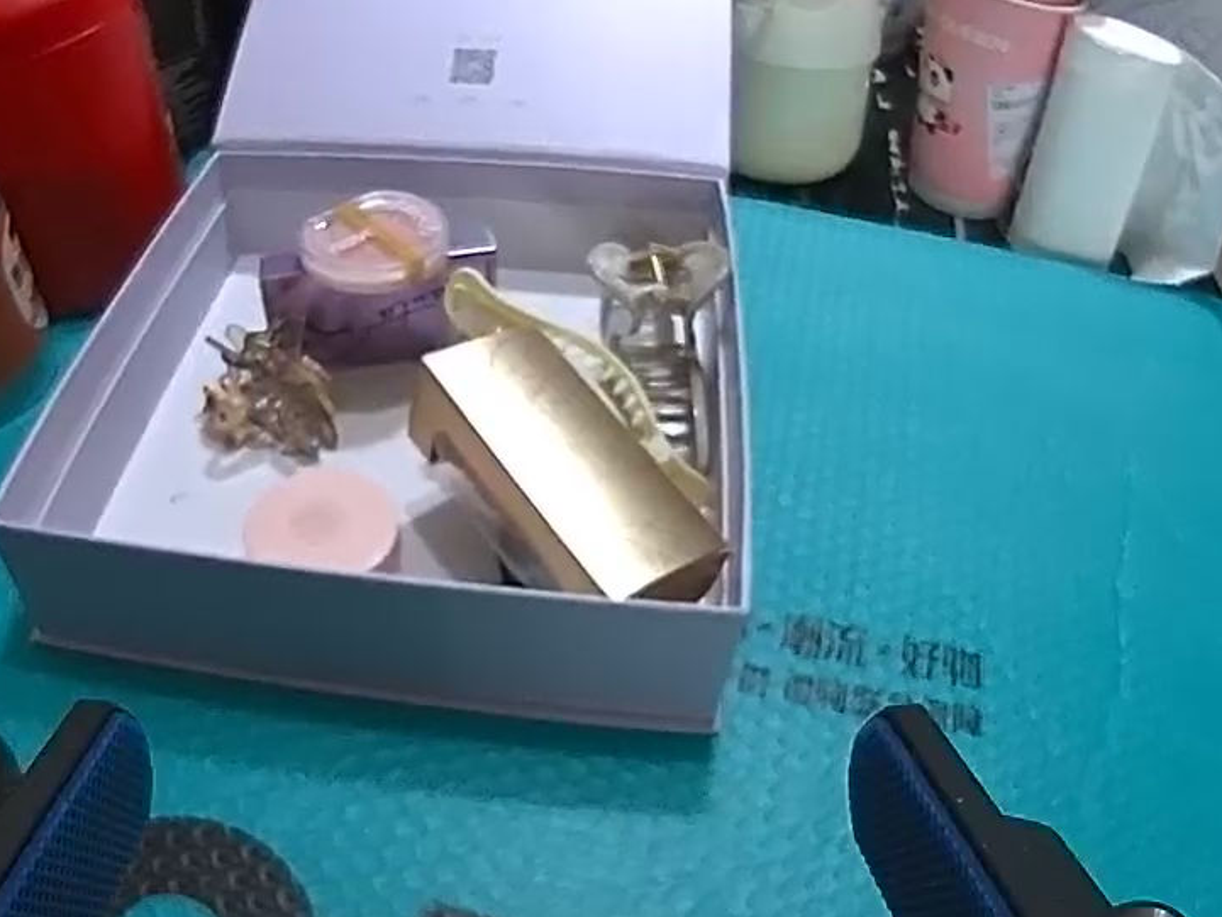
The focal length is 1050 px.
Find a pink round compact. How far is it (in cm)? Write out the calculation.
Location: (329, 519)
Endpoints: (252, 508), (400, 528)
Apparent size = sqrt((400 - 252)^2 + (528 - 508)^2) = 149 px
Real size ≈ 4.9 cm
Distance = focal length * real size / apparent size = 1050 * 4.9 / 149 = 34.5 cm
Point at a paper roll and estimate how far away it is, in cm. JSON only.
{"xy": [1110, 90], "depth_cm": 41.8}
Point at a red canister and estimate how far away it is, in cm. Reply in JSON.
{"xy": [46, 51], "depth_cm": 36.8}
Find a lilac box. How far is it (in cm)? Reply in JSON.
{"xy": [488, 21], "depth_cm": 44.2}
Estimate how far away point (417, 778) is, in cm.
28.8
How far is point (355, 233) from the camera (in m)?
0.378
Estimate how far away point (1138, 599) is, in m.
0.323
